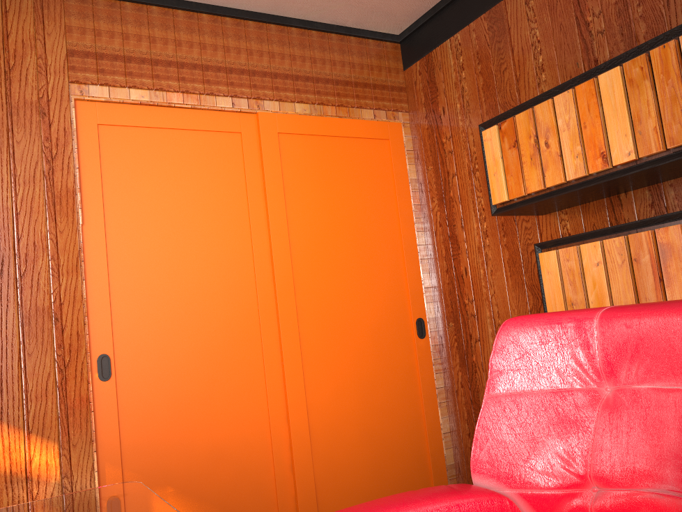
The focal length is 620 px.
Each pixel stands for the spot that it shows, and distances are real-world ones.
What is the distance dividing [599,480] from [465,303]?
79.3 inches

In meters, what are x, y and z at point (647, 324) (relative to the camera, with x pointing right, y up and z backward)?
(0.57, -0.13, -1.14)

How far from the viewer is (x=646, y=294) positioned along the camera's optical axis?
1.95 meters

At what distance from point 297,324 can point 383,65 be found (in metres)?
1.54

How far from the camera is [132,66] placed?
2.75 m

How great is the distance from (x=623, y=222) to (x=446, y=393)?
1.39 meters

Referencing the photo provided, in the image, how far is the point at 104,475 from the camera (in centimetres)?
248

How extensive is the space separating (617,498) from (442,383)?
2.20m

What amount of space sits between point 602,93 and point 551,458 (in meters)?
1.35

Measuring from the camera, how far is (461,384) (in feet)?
10.5

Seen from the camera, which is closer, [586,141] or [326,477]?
[586,141]

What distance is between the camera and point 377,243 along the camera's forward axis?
10.8 ft

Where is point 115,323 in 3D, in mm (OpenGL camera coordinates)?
(-951, -284, -2602)

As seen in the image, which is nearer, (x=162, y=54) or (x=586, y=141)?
(x=586, y=141)

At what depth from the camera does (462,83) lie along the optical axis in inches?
122

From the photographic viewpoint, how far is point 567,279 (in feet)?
7.25

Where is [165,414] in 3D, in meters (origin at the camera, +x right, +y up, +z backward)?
(-0.75, -0.68, -2.64)

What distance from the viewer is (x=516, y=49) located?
279 centimetres

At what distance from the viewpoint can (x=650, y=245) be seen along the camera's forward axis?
193 centimetres

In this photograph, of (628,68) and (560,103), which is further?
(560,103)

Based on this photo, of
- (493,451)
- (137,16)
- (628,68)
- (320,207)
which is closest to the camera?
(493,451)

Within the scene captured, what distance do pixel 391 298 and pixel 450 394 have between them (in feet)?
1.98

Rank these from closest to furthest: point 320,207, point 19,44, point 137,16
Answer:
point 19,44, point 137,16, point 320,207
